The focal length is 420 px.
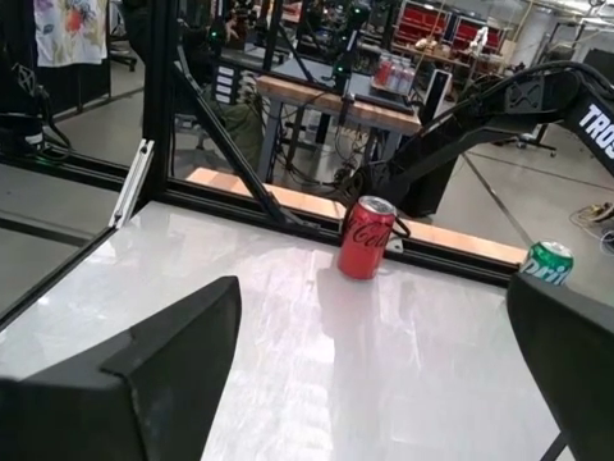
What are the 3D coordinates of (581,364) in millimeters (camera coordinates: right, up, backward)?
(53, -26, -76)

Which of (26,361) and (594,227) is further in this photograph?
(594,227)

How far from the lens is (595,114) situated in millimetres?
363

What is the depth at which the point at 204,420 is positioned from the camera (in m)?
0.089

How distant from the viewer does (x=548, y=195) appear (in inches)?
164.16

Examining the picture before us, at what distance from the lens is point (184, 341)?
0.080 meters

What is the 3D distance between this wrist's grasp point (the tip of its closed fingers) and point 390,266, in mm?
612

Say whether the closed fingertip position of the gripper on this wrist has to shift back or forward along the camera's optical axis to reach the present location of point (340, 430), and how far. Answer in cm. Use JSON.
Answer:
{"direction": "forward", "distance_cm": 30.6}

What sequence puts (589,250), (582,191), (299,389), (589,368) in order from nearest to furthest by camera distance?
1. (589,368)
2. (299,389)
3. (589,250)
4. (582,191)

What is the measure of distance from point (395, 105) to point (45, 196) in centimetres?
180.4

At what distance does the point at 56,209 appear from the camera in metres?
2.082

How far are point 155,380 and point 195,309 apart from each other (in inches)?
0.74

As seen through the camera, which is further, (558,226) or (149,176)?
(558,226)

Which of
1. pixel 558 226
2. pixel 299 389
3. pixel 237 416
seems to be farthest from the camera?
pixel 558 226

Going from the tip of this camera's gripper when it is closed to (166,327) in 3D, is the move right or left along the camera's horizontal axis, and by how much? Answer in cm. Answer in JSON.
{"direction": "left", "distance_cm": 4.3}

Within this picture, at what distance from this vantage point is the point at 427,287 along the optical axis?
2.224 feet

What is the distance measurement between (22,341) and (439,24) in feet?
14.939

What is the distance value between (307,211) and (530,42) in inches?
182.29

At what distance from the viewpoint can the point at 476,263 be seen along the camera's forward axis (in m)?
0.756

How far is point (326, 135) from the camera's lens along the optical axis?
3542 mm

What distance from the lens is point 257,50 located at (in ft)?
7.404

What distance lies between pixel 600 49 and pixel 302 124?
3526 millimetres

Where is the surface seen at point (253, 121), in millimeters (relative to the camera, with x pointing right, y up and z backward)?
(-272, 569, -2173)

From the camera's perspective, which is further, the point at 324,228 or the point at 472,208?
the point at 472,208

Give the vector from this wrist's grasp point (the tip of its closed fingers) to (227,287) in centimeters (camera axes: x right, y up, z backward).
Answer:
(-3.6, 0.4, 0.7)

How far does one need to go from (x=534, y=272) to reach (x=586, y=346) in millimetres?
628

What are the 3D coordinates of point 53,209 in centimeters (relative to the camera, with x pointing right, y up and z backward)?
(-123.1, 10.3, -208.0)
